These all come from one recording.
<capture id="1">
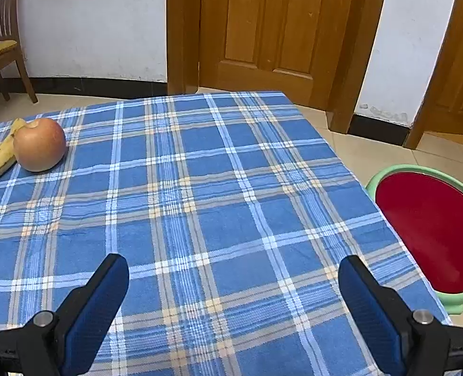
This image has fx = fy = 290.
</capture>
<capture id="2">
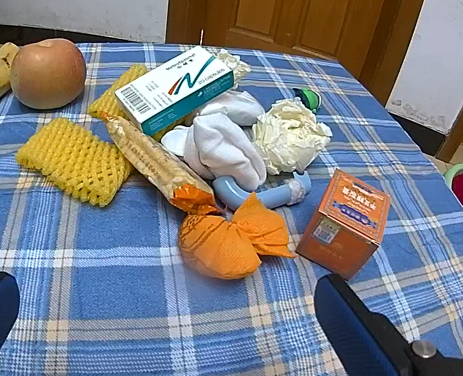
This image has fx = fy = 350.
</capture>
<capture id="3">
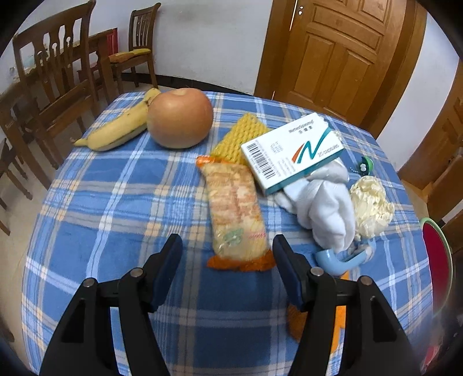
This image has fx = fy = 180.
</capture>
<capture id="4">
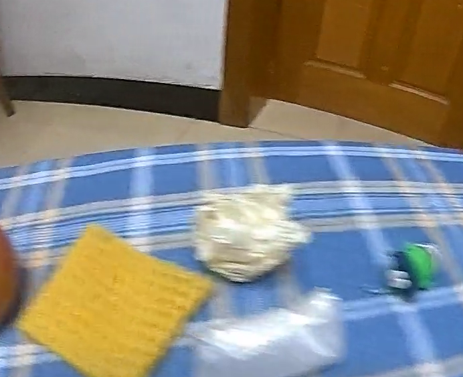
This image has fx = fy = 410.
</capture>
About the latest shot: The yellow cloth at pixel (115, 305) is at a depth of 19.7cm.
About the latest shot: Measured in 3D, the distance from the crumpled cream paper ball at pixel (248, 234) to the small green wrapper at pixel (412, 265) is 9.7cm.
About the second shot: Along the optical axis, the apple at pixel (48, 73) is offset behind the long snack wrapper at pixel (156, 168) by 3.7cm.
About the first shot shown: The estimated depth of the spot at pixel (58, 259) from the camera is 24.2cm.
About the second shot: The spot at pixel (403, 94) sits 132.6cm from the camera.
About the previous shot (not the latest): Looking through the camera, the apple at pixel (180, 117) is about 14.8cm away.
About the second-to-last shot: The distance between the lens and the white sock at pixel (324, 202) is 10.5cm.
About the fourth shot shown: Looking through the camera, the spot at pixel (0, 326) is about 20.0cm away.
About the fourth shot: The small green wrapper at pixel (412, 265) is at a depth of 21.5cm.
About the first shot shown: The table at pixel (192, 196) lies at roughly 31.7cm from the camera.
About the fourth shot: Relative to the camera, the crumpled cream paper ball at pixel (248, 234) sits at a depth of 20.2cm.
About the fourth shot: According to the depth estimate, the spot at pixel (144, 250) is 24.4cm from the camera.
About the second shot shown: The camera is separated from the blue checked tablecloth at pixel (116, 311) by 17.7cm.
